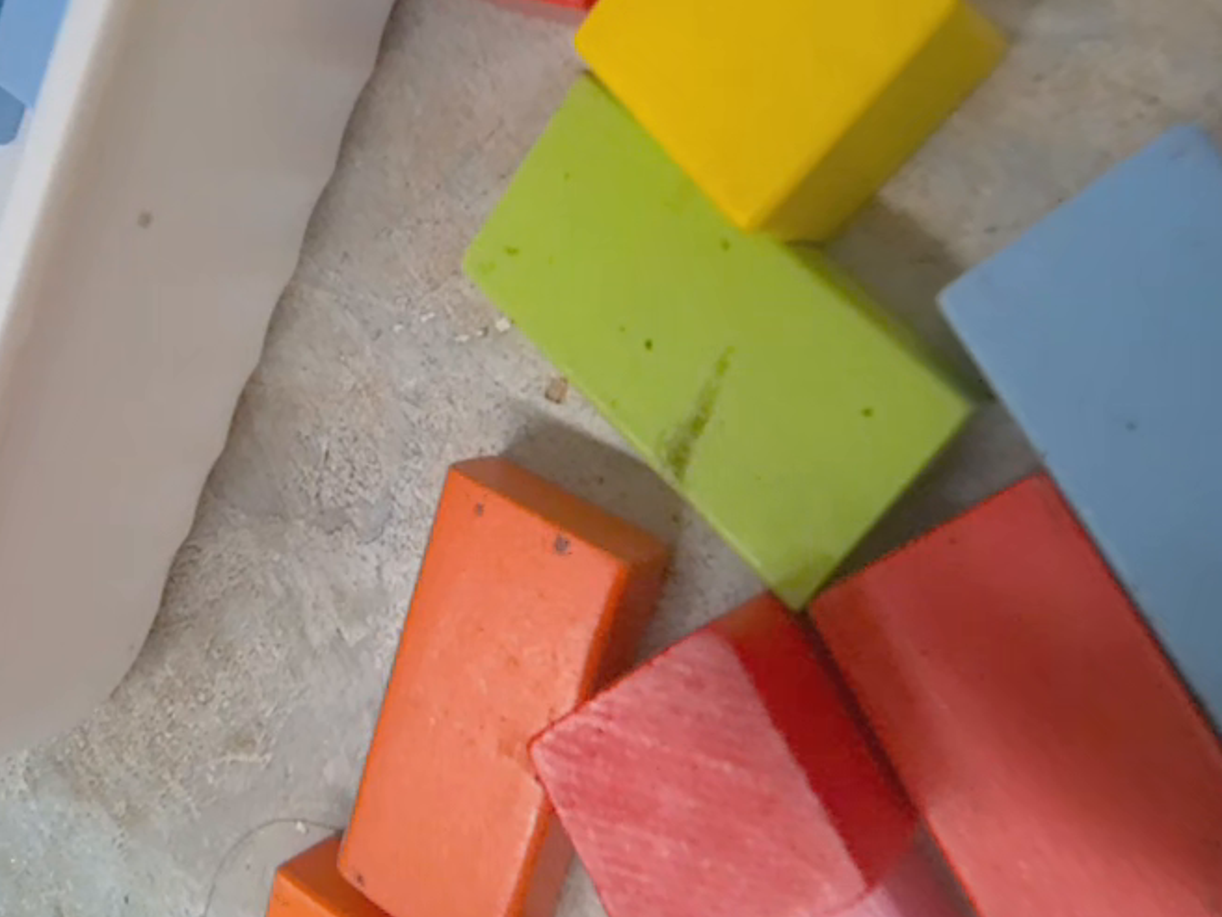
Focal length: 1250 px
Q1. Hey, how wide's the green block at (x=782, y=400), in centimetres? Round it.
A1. 3 cm

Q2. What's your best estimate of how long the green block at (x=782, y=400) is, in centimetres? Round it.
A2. 6 cm

